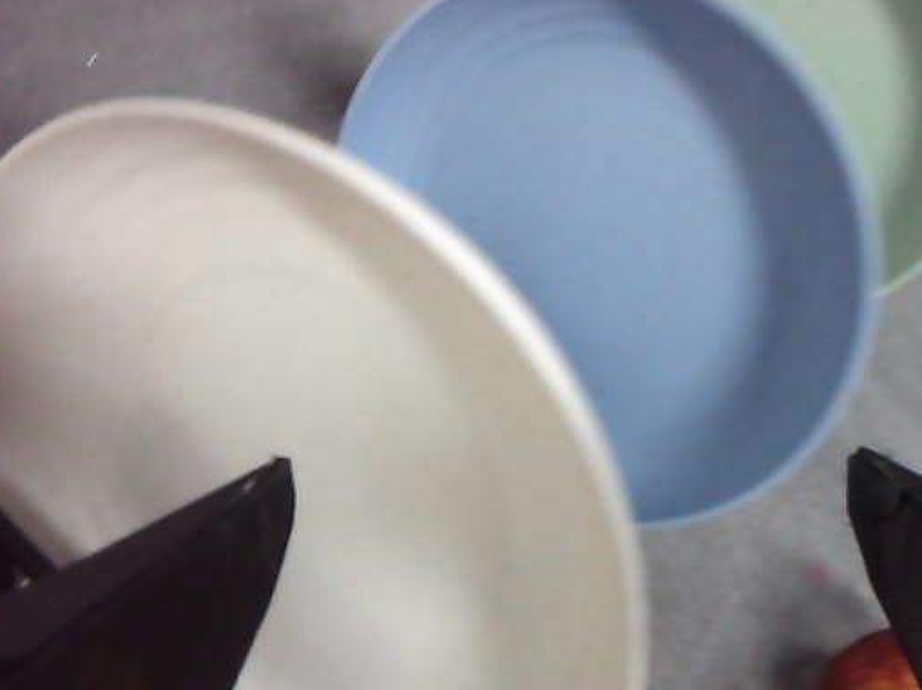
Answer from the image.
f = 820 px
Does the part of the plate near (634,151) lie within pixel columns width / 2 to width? Yes
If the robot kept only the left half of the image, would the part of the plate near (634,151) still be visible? No
